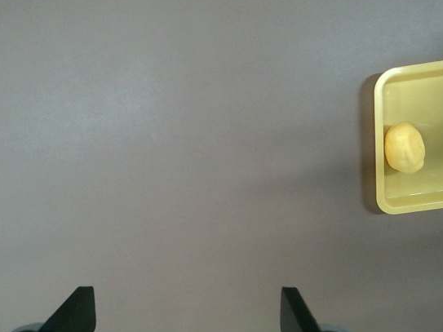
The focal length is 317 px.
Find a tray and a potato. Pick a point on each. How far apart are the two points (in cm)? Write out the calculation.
Tray: at (422, 204), depth ≈ 58.6 cm
Potato: at (405, 148), depth ≈ 53.1 cm
Difference in the image plane ≈ 11.9 cm
Depth difference = 58.6 - 53.1 = 5.5 cm
Total distance = √(difference in the image plane² + depth difference²) = √(11.9² + 5.5²) = 13.1 cm
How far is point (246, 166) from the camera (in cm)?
59.3
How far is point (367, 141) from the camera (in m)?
0.58
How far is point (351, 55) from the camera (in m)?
0.55
